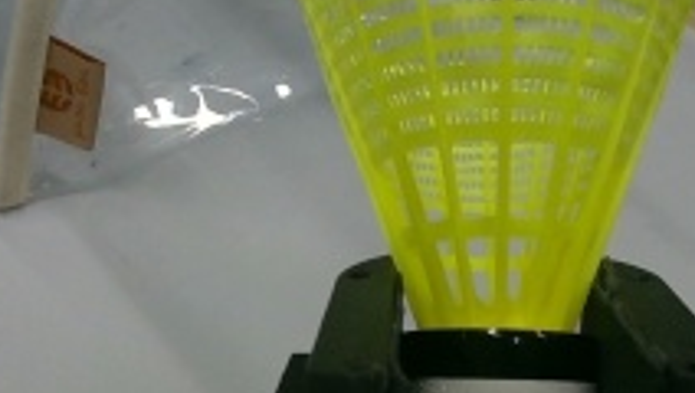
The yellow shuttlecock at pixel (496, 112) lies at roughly 8.4 centimetres from the camera.
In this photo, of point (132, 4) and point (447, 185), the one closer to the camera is point (447, 185).
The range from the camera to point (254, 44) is 31.4 centimetres.
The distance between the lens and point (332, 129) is 28.3 centimetres.
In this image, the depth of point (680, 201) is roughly 27.3 centimetres.
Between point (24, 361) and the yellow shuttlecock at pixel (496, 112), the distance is 17.4 centimetres.
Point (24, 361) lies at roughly 20.8 centimetres from the camera.
